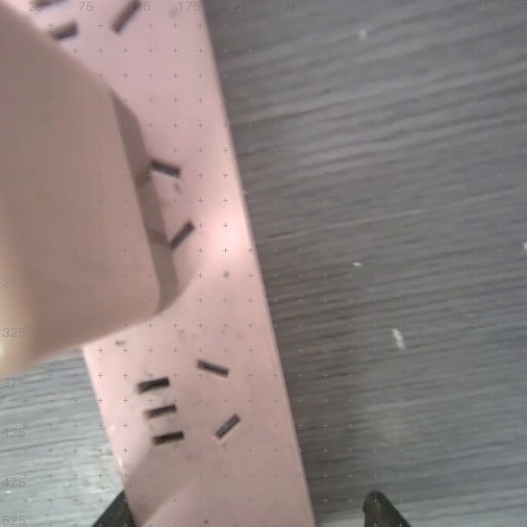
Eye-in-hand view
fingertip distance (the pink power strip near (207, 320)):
5 cm
